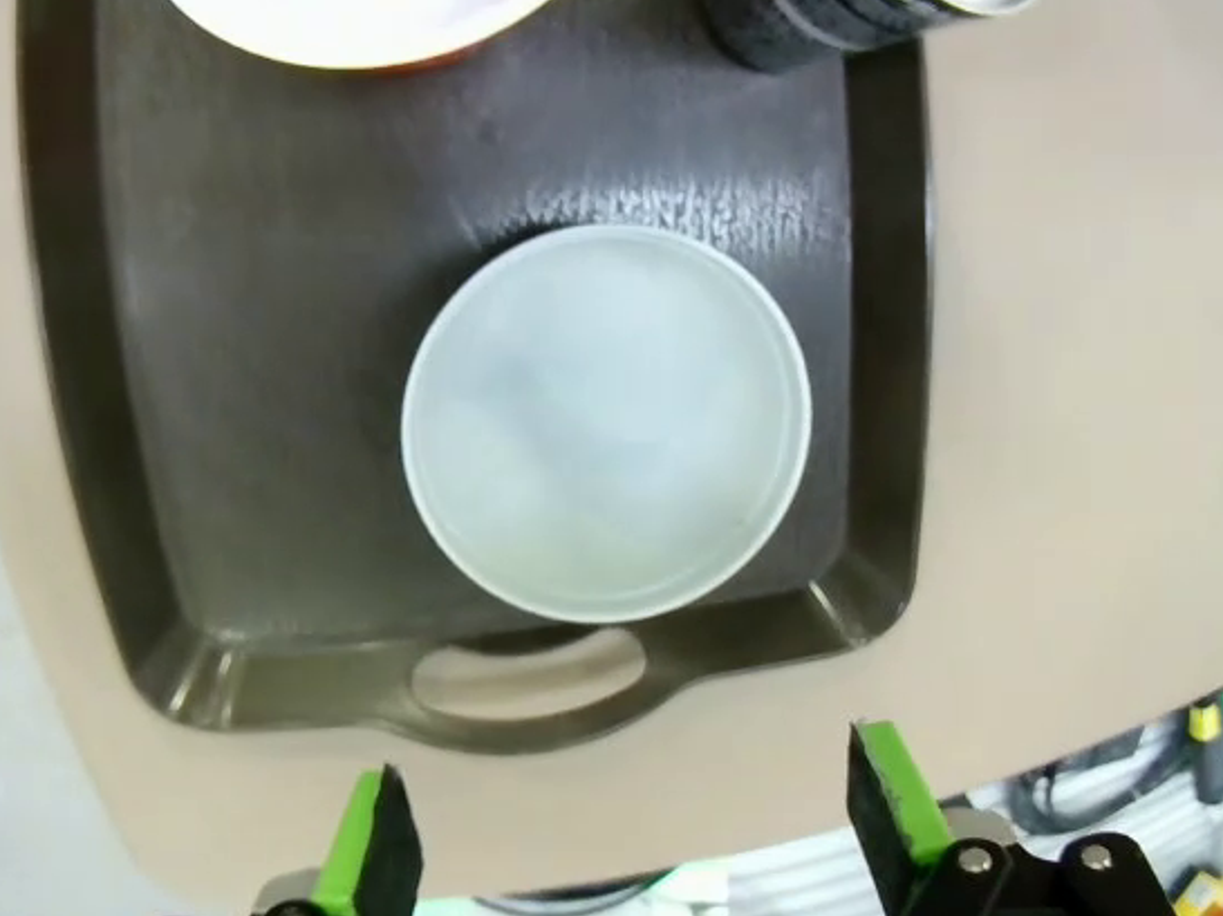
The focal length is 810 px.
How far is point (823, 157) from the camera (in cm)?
26.9
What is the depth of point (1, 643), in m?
0.28
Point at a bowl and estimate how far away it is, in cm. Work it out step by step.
Position in the image: (608, 424)
Opposite edges: (605, 225), (605, 623)
Size in the image = 623 − 225 = 398 px
Actual size ≈ 13.8 cm
Distance = focal length × actual size / size in the image = 810 × 13.8 / 398 = 28.1 cm
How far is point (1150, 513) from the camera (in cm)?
34.6
